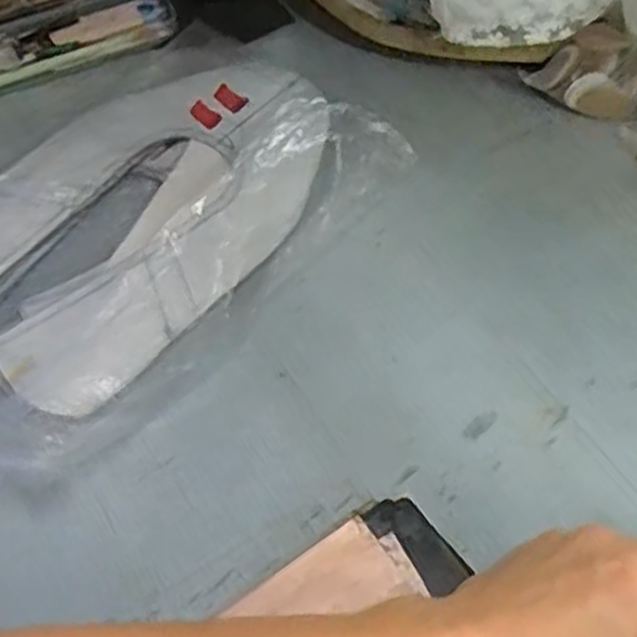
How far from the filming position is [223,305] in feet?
1.56

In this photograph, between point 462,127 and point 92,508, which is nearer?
point 92,508

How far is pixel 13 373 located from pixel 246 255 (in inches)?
6.01

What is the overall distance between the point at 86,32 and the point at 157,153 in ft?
0.48

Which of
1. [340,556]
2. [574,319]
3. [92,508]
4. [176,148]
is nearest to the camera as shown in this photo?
[340,556]

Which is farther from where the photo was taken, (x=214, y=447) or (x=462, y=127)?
(x=462, y=127)

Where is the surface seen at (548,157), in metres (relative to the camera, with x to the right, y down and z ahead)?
(0.167, -0.117, 0.564)

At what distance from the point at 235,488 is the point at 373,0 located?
414 millimetres

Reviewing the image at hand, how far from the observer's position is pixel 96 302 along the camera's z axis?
0.47m

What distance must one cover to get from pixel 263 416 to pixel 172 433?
5.2cm

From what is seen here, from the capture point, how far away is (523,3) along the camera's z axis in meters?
0.51

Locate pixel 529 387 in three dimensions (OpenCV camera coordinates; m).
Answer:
(0.124, 0.041, 0.462)

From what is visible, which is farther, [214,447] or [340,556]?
[214,447]

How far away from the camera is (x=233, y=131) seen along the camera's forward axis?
56.4 centimetres

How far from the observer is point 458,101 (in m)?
0.59

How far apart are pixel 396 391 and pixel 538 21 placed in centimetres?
27.2

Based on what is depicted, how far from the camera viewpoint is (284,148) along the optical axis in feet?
1.65

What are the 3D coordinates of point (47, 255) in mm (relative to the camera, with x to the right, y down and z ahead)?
(-174, -41, 504)

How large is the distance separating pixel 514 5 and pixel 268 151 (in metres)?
0.19

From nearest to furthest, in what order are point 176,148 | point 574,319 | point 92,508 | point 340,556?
1. point 340,556
2. point 92,508
3. point 574,319
4. point 176,148

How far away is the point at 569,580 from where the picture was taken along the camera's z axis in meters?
0.31

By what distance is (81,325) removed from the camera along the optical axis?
46.0 cm

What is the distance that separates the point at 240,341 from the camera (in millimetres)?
469
